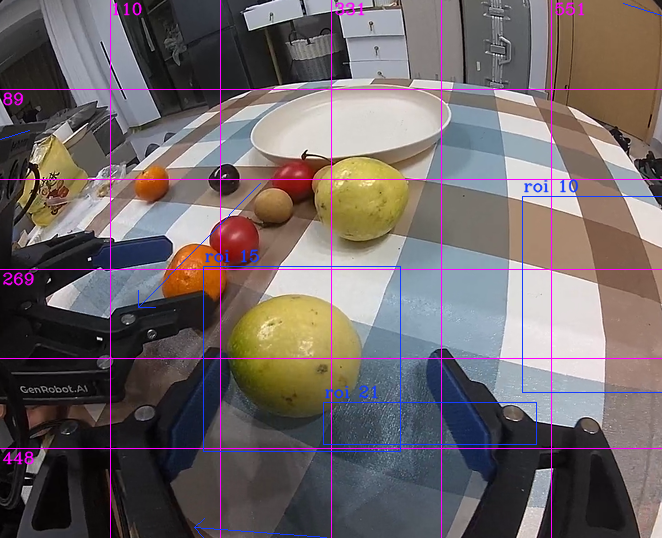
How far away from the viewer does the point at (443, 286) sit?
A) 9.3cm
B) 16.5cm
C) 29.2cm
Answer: B) 16.5cm
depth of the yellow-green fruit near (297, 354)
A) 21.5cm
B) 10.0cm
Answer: B) 10.0cm
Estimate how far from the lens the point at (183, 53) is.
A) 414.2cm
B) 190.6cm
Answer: B) 190.6cm
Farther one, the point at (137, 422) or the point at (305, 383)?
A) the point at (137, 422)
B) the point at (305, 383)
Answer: B) the point at (305, 383)
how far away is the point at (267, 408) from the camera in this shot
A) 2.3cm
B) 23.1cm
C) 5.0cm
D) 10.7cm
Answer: D) 10.7cm
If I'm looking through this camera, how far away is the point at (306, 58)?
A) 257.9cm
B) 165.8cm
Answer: B) 165.8cm
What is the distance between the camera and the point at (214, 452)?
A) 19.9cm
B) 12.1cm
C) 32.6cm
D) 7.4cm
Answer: B) 12.1cm
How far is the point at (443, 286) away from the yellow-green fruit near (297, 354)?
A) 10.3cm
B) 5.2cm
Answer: A) 10.3cm
